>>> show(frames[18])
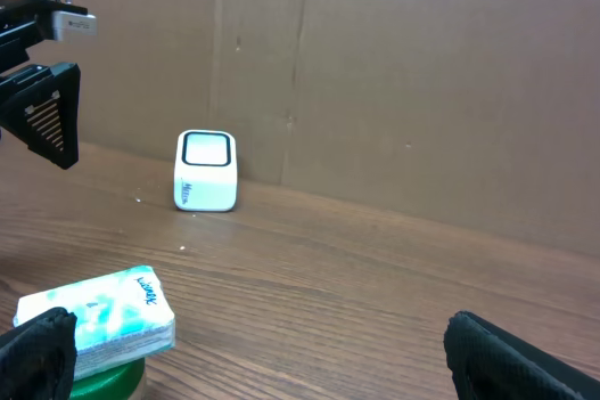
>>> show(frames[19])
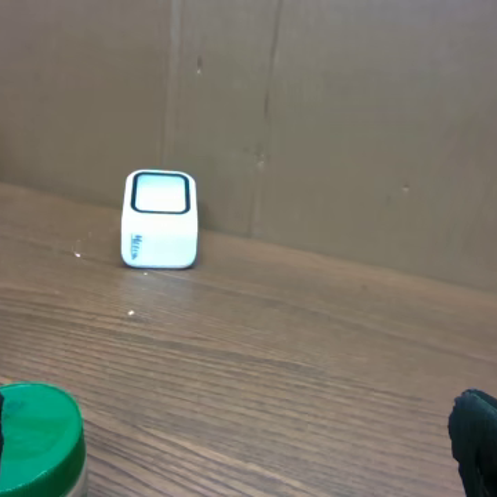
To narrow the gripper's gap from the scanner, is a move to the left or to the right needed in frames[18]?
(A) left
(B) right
(A) left
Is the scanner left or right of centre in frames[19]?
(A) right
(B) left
(B) left
